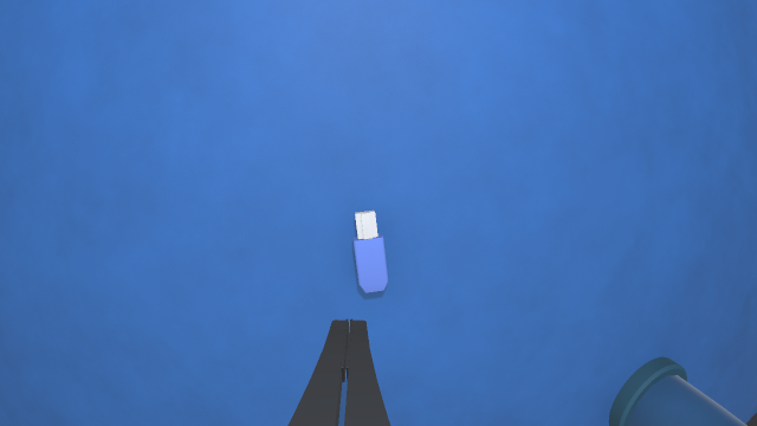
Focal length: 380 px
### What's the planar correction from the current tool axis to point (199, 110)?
9.8 cm left and 7.0 cm up to line up with point (199, 110).

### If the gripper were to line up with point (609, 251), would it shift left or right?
From what I can see, right.

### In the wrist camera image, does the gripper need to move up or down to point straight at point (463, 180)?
Go up to aim at point (463, 180).

